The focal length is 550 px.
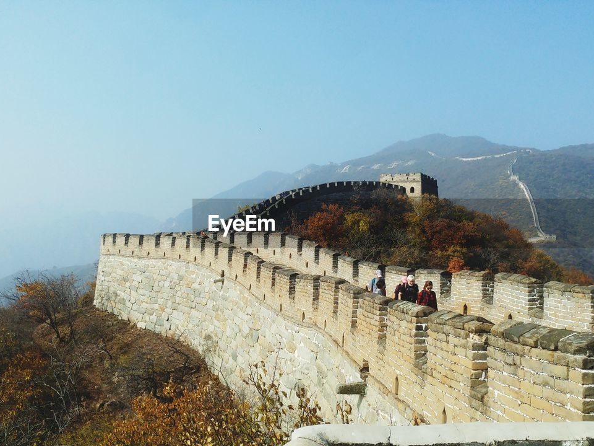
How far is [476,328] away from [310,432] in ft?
5.72

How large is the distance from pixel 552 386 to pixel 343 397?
3.84m

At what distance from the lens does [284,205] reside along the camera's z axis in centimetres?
3144

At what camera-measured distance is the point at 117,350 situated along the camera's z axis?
1887cm

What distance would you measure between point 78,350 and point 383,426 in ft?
59.5

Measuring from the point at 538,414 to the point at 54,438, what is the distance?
41.2 feet

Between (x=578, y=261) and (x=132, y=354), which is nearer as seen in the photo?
(x=132, y=354)

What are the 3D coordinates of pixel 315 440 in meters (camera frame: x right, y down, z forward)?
(0.08, 0.90, 2.26)

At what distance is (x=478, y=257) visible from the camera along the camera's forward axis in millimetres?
26665

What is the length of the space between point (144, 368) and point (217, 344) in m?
2.04

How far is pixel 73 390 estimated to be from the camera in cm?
1566

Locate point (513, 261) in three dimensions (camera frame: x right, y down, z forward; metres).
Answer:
(10.59, 1.86, 26.40)

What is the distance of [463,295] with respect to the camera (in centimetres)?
778

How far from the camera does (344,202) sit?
35243 mm

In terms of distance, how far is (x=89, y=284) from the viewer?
1397 inches

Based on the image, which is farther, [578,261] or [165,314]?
[578,261]

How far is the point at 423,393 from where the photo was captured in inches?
176

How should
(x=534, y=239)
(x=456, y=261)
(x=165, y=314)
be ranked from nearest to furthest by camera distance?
(x=165, y=314) → (x=456, y=261) → (x=534, y=239)

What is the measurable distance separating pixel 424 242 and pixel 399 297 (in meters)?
20.2

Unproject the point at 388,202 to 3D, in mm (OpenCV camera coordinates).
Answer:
(6168, -1398, 36726)

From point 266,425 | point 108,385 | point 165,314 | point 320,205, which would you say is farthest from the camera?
point 320,205

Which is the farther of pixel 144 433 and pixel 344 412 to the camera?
pixel 144 433

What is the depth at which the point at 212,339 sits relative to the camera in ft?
49.0
